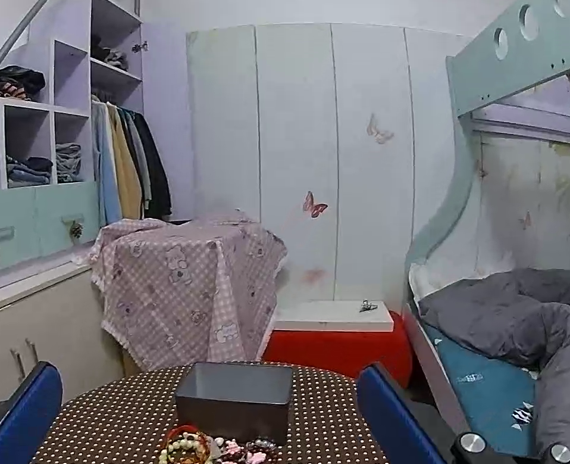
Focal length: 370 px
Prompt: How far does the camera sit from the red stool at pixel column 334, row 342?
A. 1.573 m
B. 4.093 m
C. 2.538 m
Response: A.

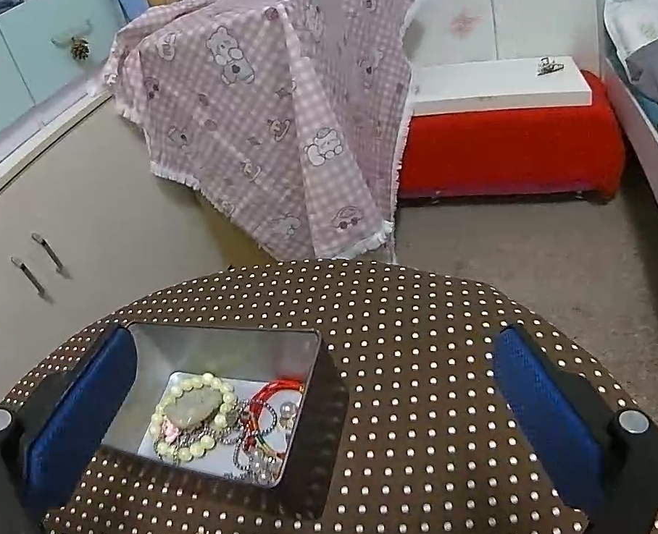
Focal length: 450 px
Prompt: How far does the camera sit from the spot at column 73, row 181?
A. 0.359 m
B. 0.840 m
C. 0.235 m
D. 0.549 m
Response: B.

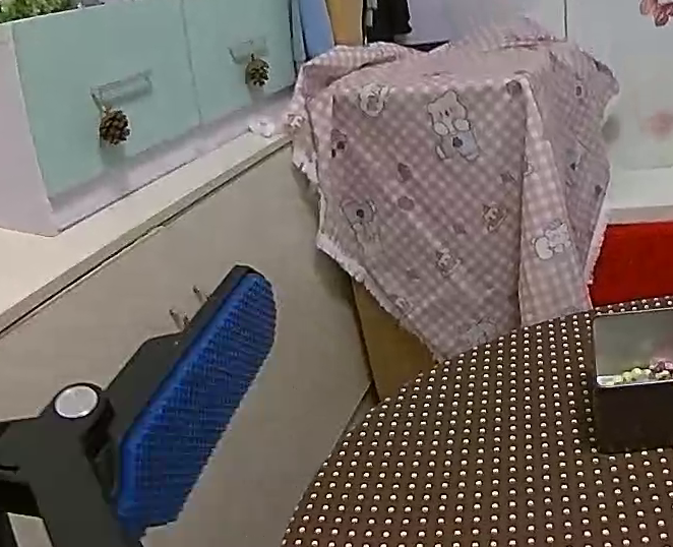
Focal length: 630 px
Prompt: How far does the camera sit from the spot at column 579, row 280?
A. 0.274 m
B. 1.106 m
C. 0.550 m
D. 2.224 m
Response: B.

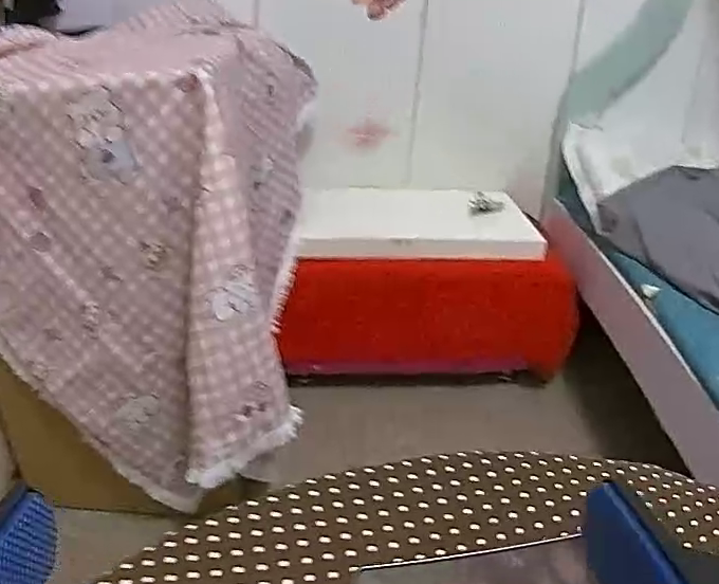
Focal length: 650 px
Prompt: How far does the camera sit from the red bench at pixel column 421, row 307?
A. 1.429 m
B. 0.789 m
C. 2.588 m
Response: A.

